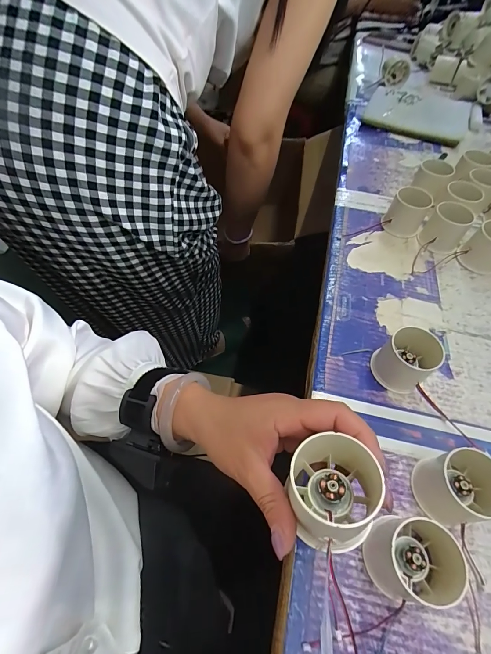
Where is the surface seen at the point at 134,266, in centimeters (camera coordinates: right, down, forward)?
(-15.2, -8.3, 44.1)

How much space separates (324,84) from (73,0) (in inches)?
52.37

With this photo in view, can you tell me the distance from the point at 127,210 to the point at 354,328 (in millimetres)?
296

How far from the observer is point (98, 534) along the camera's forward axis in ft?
0.868

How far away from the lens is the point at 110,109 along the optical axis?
0.306 metres

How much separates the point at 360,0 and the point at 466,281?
1.157 m

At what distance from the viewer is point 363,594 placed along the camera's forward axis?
0.810 ft

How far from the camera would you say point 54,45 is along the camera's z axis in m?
0.273

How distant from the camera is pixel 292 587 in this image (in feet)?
0.810

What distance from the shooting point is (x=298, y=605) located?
0.792 ft

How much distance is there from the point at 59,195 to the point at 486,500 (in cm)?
48.9

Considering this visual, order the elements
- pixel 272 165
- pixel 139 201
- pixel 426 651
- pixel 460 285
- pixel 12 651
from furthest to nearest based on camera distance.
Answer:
1. pixel 272 165
2. pixel 460 285
3. pixel 139 201
4. pixel 426 651
5. pixel 12 651

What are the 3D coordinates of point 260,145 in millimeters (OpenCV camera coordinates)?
(23, -279, 496)

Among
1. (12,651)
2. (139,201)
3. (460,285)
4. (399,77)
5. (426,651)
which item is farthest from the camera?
(399,77)

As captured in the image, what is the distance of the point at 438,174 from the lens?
1.650 ft

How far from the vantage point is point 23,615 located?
0.564 feet

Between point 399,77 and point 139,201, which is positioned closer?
point 139,201

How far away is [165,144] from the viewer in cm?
34.6

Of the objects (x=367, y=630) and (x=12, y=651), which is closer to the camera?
(x=12, y=651)

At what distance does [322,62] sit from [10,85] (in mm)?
1304

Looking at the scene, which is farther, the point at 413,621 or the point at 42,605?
the point at 413,621

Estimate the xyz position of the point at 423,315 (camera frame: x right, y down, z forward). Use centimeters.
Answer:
(22.1, -1.4, 40.1)

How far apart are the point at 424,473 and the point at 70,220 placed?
1.433 feet
